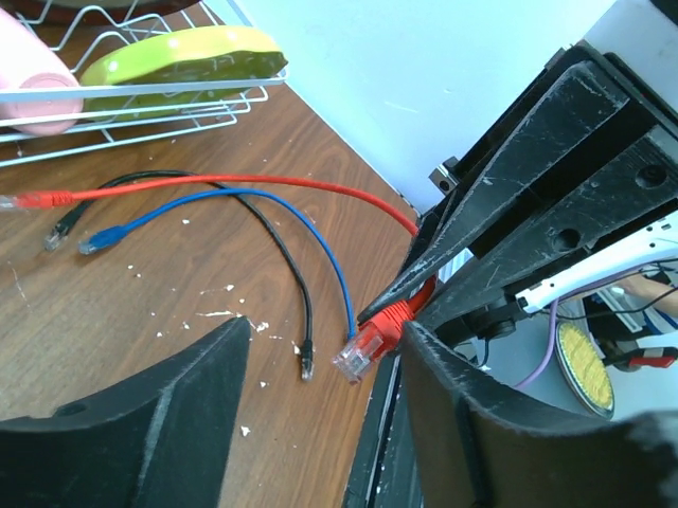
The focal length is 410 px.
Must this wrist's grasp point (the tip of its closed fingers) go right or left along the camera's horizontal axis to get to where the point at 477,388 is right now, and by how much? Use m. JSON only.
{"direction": "right", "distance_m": 0.035}

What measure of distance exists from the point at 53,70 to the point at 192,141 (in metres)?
0.204

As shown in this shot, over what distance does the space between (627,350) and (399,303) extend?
48.99 inches

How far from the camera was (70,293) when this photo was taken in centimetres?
32.8

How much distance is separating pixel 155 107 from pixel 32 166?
11.6 centimetres

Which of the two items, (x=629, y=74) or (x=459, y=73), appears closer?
(x=629, y=74)

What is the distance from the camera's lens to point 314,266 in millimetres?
530

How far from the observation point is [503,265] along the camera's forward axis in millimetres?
158

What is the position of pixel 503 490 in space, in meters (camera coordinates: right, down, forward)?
(0.022, 0.033, 0.057)

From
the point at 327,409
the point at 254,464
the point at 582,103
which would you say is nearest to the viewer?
the point at 582,103

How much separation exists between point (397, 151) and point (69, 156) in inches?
21.53

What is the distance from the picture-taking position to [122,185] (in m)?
0.385

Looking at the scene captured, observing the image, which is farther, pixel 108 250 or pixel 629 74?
pixel 108 250

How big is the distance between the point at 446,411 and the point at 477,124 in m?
0.713

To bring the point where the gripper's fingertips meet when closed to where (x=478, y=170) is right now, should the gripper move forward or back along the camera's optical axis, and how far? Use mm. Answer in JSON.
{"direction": "forward", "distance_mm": 38}

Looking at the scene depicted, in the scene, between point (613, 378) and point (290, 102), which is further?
point (613, 378)

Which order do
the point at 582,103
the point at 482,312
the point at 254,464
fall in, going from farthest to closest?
the point at 482,312
the point at 254,464
the point at 582,103

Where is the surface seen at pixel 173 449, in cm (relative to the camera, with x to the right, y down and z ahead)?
(-3.4, 3.7, 8.0)

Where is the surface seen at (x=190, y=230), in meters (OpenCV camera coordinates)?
(-0.163, -0.028, 0.431)

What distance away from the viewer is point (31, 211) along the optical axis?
33.8cm

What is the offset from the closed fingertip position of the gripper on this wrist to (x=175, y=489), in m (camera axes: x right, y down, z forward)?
(-0.025, 0.021, -0.068)

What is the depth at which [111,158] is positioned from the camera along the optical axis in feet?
1.346

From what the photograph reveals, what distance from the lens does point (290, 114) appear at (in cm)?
66.1

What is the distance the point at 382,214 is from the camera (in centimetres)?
70.4

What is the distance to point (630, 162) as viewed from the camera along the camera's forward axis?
0.453 feet

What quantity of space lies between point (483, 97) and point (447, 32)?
4.70 inches

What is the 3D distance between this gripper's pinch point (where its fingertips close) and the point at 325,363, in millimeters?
332
